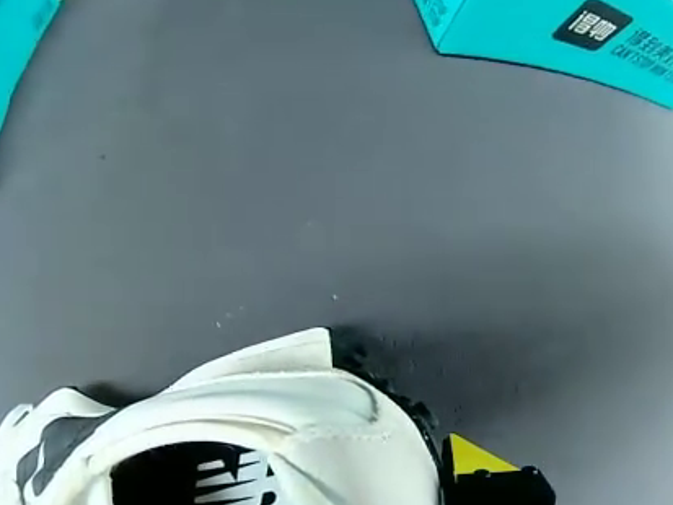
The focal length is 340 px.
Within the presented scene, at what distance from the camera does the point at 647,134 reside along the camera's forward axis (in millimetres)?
238

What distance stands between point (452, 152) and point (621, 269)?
0.164 meters

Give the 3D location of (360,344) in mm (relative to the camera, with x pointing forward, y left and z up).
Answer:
(178, -12, -49)

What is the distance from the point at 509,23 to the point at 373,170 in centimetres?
15.1

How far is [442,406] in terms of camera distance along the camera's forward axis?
17.2cm

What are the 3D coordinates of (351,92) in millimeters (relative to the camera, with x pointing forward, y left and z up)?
(212, -4, 107)

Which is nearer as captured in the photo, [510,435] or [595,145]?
[510,435]

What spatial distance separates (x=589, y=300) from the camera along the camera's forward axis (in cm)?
19.1

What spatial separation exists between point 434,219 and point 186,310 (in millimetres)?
151

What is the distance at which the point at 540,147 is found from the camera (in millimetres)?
214

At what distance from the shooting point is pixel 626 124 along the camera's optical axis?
235mm

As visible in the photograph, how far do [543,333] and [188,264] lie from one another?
0.220 metres

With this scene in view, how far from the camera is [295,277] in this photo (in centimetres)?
18.4

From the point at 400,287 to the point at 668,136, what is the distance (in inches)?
15.20

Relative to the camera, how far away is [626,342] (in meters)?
0.186

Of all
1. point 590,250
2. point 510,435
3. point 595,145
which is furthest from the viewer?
point 595,145

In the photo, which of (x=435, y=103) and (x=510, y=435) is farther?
(x=435, y=103)

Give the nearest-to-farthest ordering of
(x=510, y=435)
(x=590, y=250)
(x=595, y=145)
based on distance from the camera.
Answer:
(x=510, y=435), (x=590, y=250), (x=595, y=145)

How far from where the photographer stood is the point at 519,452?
16.6cm

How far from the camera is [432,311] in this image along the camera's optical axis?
18.4 cm

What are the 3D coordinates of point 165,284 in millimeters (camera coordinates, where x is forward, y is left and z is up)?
(180, 100, -13)

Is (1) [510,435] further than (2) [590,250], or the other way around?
(2) [590,250]

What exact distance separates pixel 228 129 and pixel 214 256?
8.0cm
